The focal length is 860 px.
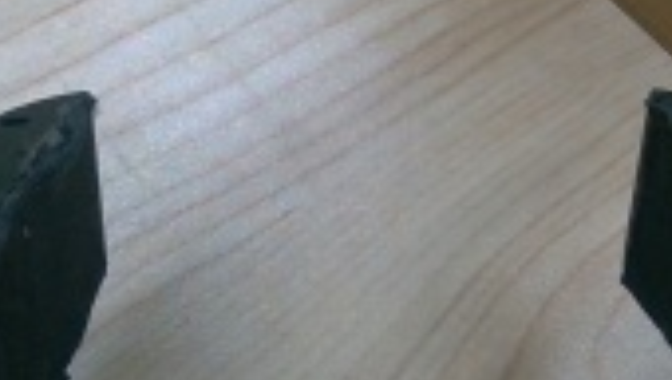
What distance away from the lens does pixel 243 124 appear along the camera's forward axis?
0.413ft

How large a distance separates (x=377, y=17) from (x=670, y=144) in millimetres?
59

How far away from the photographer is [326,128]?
0.13 metres

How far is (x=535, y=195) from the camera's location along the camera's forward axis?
127 millimetres

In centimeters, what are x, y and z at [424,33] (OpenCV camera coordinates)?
(1.4, -2.5, 13.6)

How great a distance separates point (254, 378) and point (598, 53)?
0.07m

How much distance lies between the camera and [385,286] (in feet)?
0.39

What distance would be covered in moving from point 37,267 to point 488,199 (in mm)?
69

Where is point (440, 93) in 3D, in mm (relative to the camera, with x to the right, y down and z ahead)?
(16, -15, 132)

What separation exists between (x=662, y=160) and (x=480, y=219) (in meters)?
0.04

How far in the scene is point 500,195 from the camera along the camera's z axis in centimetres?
12.6

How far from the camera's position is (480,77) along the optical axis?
0.13m

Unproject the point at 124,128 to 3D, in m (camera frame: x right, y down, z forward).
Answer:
(-0.031, -0.009, 0.123)

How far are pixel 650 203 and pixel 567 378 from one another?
32 millimetres

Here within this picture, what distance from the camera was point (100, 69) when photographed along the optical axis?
12.7cm

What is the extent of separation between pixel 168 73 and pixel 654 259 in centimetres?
7.3

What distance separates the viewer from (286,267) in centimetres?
11.8

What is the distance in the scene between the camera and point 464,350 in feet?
0.38
